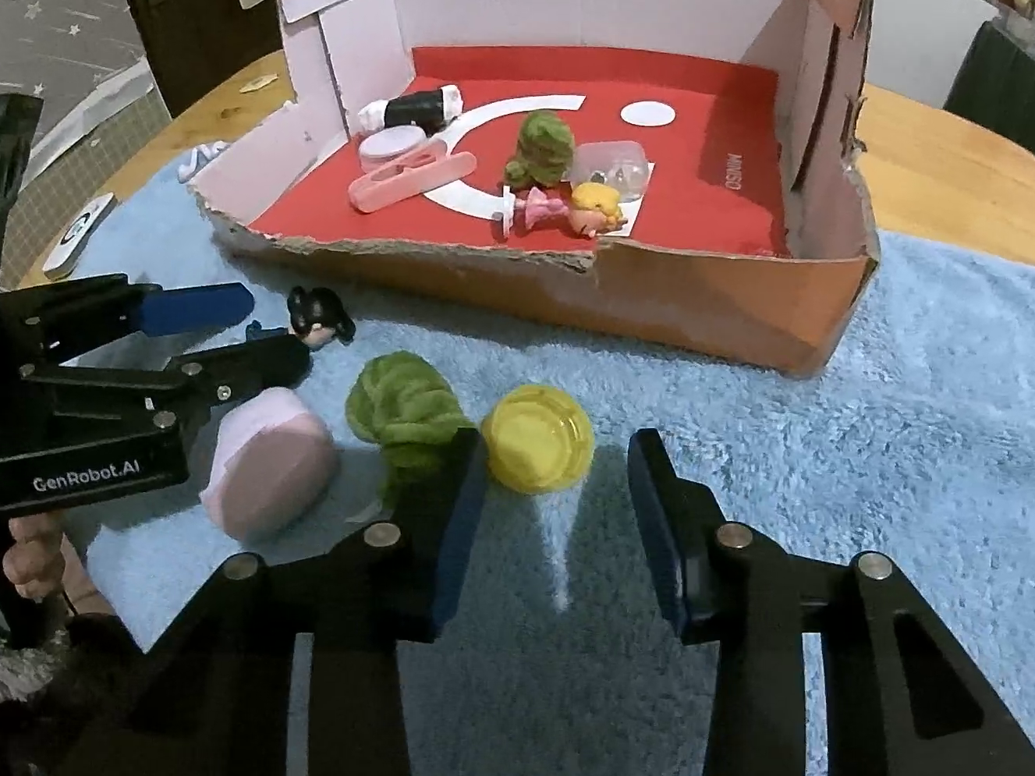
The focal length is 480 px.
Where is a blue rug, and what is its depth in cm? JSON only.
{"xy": [577, 715], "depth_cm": 9.1}
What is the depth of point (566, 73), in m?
0.295
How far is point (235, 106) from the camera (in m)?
0.400
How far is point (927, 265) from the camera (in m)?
0.177
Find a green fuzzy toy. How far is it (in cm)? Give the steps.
Pixel: (547, 141)
Endpoints: (517, 145), (569, 165)
Apparent span = √((569 − 517)² + (165 − 145)²) = 56 px
Real span ≈ 2.5 cm
Distance = focal length × real span / apparent span = 480 × 2.5 / 56 = 21.4 cm
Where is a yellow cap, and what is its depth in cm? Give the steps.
Pixel: (538, 434)
Endpoints: (528, 384), (549, 492)
Apparent span = √((549 − 528)² + (492 − 384)²) = 110 px
Real span ≈ 2.8 cm
Distance = focal length × real span / apparent span = 480 × 2.8 / 110 = 12.2 cm
